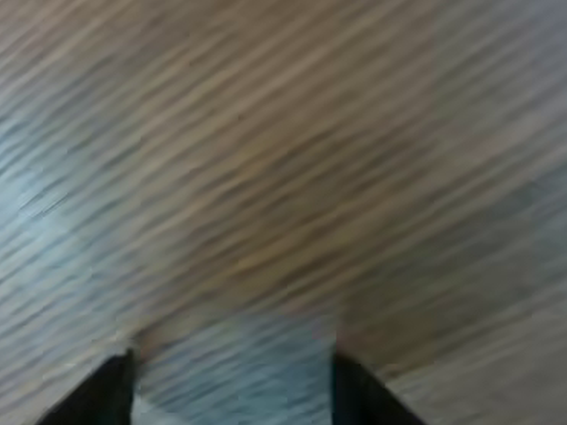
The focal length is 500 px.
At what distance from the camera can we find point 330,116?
8.5 centimetres

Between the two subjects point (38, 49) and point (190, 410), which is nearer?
point (38, 49)

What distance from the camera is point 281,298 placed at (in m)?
0.095

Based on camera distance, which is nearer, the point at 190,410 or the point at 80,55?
the point at 80,55

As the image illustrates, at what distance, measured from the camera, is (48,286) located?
9.3 centimetres

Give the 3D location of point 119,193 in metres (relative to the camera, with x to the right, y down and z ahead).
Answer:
(-0.030, -0.004, 0.088)

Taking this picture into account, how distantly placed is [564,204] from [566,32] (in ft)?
0.093

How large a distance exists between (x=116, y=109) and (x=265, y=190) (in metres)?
0.030

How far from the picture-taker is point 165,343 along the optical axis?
0.319 ft

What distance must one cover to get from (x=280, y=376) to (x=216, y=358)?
1.3 centimetres

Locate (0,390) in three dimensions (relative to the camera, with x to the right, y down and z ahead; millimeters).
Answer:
(-60, 38, 100)

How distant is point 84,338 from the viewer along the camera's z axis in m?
0.097

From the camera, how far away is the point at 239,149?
8.7 cm

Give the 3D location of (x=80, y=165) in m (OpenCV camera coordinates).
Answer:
(-0.037, -0.008, 0.087)

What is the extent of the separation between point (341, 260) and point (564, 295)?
4.1 cm

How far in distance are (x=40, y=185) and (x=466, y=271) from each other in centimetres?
8.0

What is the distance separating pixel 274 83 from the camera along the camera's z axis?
0.274 ft

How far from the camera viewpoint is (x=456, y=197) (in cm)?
9.0

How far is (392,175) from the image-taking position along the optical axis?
88 millimetres

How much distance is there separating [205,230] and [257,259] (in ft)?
0.036
